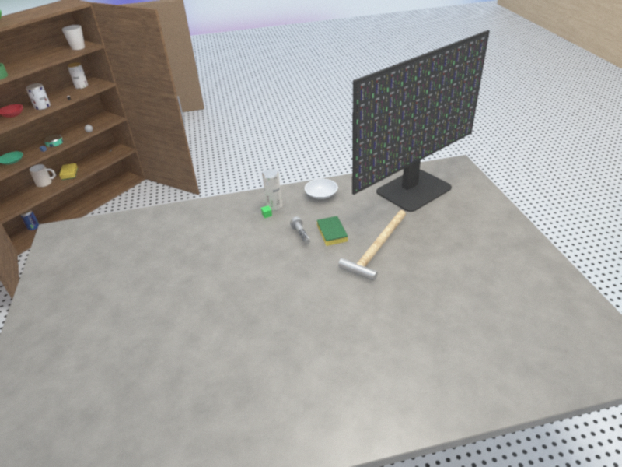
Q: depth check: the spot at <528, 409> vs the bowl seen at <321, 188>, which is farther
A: the bowl seen at <321, 188>
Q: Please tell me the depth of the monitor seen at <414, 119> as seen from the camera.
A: 146 cm
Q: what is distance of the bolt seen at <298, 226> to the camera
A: 148 cm
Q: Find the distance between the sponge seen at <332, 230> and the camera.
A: 146 cm
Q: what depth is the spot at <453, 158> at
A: 180 cm
